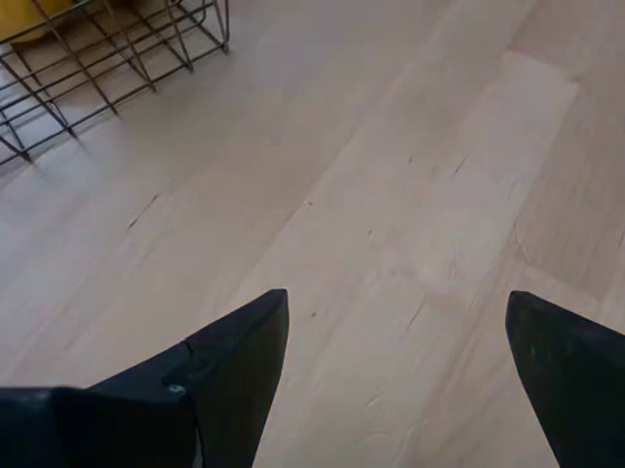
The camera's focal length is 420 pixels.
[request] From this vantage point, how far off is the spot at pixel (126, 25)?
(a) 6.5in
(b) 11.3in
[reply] (b) 11.3in
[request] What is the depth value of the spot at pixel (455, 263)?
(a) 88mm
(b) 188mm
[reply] (b) 188mm
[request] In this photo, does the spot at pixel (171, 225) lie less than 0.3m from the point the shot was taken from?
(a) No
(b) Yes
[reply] (b) Yes
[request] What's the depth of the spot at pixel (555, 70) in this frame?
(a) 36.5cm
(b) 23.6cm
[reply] (b) 23.6cm
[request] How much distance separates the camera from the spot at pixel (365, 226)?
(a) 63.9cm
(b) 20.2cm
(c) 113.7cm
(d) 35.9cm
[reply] (b) 20.2cm
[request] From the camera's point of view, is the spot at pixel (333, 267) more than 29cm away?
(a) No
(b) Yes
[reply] (a) No
